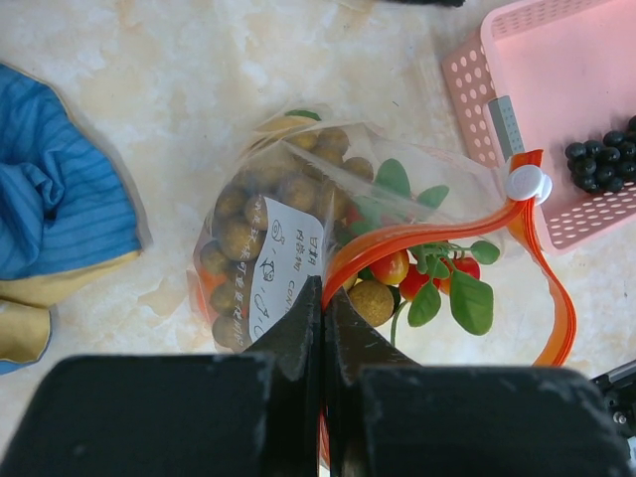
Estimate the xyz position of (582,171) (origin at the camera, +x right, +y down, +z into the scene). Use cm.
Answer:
(26.5, -6.9, 39.2)

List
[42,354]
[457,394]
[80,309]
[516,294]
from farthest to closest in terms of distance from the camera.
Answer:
1. [516,294]
2. [80,309]
3. [42,354]
4. [457,394]

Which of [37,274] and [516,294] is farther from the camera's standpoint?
[516,294]

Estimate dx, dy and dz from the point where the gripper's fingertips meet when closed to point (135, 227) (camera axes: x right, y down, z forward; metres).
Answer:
(-0.154, -0.029, 0.166)

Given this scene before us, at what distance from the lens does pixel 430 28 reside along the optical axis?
37.3cm

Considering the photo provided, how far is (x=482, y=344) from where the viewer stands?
0.42m

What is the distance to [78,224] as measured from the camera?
0.957 ft

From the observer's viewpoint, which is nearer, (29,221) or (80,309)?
(29,221)

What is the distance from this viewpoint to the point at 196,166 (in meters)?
0.33

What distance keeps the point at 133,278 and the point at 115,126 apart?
0.416 feet

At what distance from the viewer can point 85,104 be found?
30.8 cm

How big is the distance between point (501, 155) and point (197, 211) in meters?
0.27

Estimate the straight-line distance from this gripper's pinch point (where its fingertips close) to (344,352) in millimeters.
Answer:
69

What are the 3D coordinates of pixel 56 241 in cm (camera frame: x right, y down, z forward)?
(-20.1, 0.2, 28.9)

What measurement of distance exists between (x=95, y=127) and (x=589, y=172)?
0.46m

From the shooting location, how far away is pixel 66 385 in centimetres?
3.3

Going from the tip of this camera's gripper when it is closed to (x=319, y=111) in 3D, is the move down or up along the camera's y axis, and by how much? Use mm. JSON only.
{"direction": "up", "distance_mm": 135}

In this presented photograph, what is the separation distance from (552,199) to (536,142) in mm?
64

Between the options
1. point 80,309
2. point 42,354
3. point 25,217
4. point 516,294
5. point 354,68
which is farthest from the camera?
point 516,294

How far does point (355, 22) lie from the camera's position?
35.5cm

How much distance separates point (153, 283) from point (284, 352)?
0.29 meters

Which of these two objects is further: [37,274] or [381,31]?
[381,31]

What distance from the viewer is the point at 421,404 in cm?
3.2

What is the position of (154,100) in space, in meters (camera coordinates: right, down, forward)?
(-0.140, -0.115, 0.320)

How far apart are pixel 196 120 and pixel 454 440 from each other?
1.124ft

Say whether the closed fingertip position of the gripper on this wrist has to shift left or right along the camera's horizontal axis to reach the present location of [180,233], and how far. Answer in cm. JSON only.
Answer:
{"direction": "left", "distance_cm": 12.4}

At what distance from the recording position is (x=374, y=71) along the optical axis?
1.191ft
